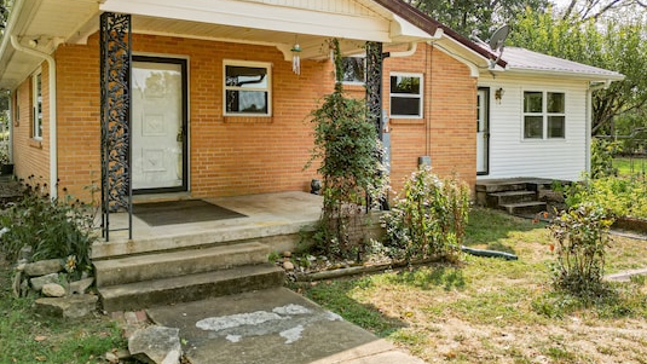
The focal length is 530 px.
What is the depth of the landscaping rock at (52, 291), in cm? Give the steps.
Edges: (40, 290), (66, 290)
Actual size ~ 23.6 cm
Apparent size = 66 - 40 = 26 px
Depth = focal length * actual size / apparent size = 530 * 23.6 / 26 = 481.1 cm
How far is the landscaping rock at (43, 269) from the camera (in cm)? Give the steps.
Edges: (24, 271), (62, 264)
Actual size ~ 37.6 cm
Apparent size = sqrt((62 - 24)**2 + (271 - 264)**2) = 39 px
Depth = focal length * actual size / apparent size = 530 * 37.6 / 39 = 511.0 cm
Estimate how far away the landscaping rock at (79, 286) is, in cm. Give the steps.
Edges: (69, 286), (93, 282)
Actual size ~ 23.4 cm
Apparent size = sqrt((93 - 69)**2 + (286 - 282)**2) = 24 px
Depth = focal length * actual size / apparent size = 530 * 23.4 / 24 = 516.8 cm
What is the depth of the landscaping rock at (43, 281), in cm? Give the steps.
Edges: (29, 285), (59, 279)
Actual size ~ 28.6 cm
Apparent size = sqrt((59 - 29)**2 + (285 - 279)**2) = 31 px
Depth = focal length * actual size / apparent size = 530 * 28.6 / 31 = 489.0 cm
